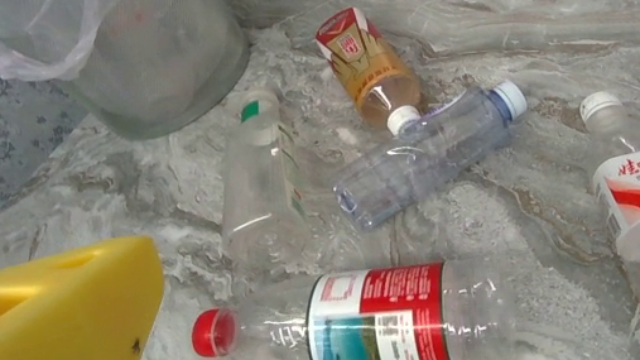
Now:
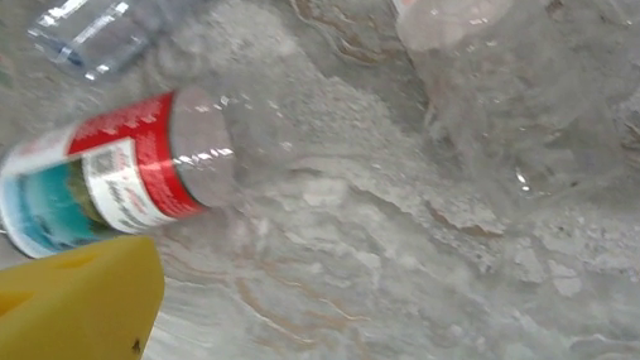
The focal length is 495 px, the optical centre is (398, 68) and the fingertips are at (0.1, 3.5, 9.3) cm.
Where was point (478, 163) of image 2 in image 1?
out of view
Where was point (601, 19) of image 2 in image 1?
out of view
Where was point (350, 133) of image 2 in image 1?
[563, 319]
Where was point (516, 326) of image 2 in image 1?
out of view
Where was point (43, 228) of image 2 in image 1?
out of view
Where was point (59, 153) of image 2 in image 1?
[356, 308]
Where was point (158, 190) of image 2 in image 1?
[427, 356]
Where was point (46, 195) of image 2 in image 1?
[344, 340]
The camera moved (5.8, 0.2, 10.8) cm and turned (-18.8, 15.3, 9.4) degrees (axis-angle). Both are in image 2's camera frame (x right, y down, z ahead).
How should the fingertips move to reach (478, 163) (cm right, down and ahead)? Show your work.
Same point in image 1: out of view, so can't triangulate
Estimated depth: about 25.1 cm
Right of the camera = (x - centre x) * depth / focal length = (478 - 398) * 25.1 / 495 = 4.1 cm
Down from the camera = (y - centre y) * depth / focal length = (163 - 68) * 25.1 / 495 = 4.8 cm
From the fingertips = (right, down, depth) - fingertips = (4.1, 4.8, 25.1) - (0.1, 3.5, 9.3) = (4.0, 1.3, 15.8) cm
Between the fingers? no
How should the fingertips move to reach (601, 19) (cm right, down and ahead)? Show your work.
Same point in image 1: out of view, so can't triangulate
Estimated depth: about 27.0 cm
Right of the camera = (x - centre x) * depth / focal length = (601 - 398) * 27.0 / 495 = 11.1 cm
Down from the camera = (y - centre y) * depth / focal length = (19 - 68) * 27.0 / 495 = -2.7 cm
From the fingertips = (right, down, depth) - fingertips = (11.1, -2.7, 27.0) - (0.1, 3.5, 9.3) = (11.0, -6.2, 17.7) cm
Between the fingers? no
